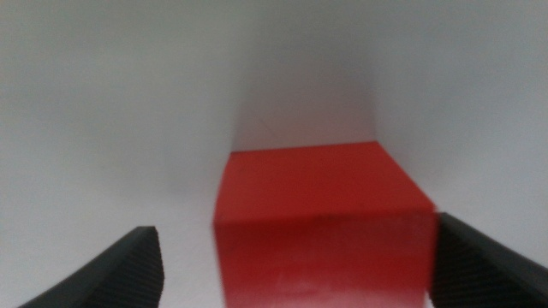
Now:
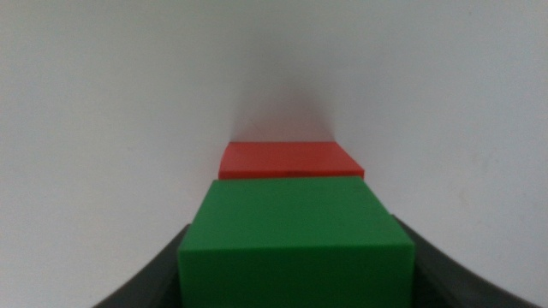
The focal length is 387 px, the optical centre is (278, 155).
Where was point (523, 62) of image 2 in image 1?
out of view
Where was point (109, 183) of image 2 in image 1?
[88, 213]
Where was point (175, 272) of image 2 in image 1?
on the gripper
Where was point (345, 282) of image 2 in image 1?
moved
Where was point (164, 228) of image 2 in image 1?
hidden
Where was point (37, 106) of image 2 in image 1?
out of view
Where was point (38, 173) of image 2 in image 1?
[1, 205]
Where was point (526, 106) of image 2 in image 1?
out of view
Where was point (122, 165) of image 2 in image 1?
[103, 191]
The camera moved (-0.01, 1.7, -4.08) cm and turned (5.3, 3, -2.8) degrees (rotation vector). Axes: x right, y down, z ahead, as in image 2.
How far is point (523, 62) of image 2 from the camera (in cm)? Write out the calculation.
In image 1: out of view, so can't triangulate
Depth by eye: about 16.9 cm
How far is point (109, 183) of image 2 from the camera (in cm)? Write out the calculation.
In image 1: (88, 213)
Lens distortion: small
With the camera's turn undone = (88, 213) rotated by (-5.3, -3, 2.8) degrees = (55, 242)
Shift in y = 242 - 183 = 59 px
Pixels from centre = 242 - 155 = 87 px
Depth = (focal length * move down - pixels from centre * move ahead) / shift = (387 * 1.7 - 87 * (-4.08)) / 59 = (657.9 - (-354.96)) / 59 = 1012.86 / 59 = 17.2 cm
